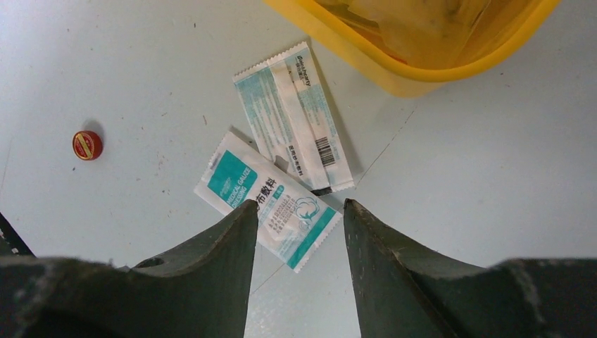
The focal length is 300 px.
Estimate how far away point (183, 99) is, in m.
0.234
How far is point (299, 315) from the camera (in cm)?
23.3
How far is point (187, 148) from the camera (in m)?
0.239
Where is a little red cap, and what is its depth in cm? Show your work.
Position in the image: (87, 145)
Edges: (72, 145), (102, 145)
Size in pixels = 102 - 72 = 30 px
Physical size ≈ 2.7 cm
Distance from the camera = focal length * physical size / size in pixels = 300 * 2.7 / 30 = 27.0 cm
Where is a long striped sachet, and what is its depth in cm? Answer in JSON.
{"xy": [294, 117], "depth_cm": 20.9}
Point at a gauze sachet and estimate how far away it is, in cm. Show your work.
Position in the image: (267, 201)
Edges: (211, 157), (321, 244)
Size in pixels = sqrt((321 - 211)^2 + (244 - 157)^2) = 140 px
Physical size ≈ 10.5 cm
Distance from the camera = focal length * physical size / size in pixels = 300 * 10.5 / 140 = 22.5 cm
